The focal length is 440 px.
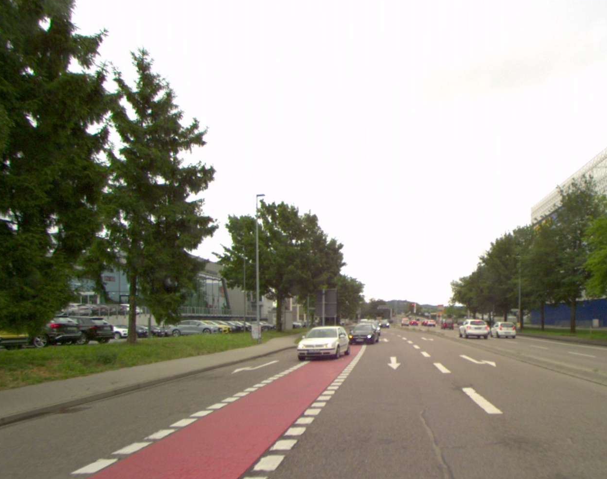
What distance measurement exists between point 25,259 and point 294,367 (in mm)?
8622

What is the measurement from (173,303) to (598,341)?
93.3 feet

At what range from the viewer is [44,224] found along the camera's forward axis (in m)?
15.1

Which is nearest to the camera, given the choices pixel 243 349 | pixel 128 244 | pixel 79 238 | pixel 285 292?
pixel 79 238

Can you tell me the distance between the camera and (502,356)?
16884 mm

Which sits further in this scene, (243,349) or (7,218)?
(243,349)

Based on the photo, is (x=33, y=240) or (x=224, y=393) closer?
(x=224, y=393)

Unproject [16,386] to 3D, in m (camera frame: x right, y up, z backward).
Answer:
(-6.89, -3.72, -11.90)

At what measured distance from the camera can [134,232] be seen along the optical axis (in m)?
20.6

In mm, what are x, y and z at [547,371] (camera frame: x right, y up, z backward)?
(7287, -3832, -11619)

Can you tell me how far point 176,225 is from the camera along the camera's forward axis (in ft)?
71.8

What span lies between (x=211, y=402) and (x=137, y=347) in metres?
11.6

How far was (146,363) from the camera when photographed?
17.0 m

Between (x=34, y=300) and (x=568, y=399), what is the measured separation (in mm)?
13401

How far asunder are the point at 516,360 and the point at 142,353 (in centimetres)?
1465

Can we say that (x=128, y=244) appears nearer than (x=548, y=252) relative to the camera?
Yes

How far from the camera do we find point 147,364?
1711cm

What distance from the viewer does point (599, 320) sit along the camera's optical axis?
6285cm

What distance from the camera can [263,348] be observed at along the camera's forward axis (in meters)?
27.0

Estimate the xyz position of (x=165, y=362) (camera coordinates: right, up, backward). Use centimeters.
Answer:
(-528, -492, -1816)

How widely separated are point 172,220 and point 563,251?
136ft

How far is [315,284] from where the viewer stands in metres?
50.2

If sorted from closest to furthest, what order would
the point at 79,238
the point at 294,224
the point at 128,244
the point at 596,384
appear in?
the point at 596,384
the point at 79,238
the point at 128,244
the point at 294,224
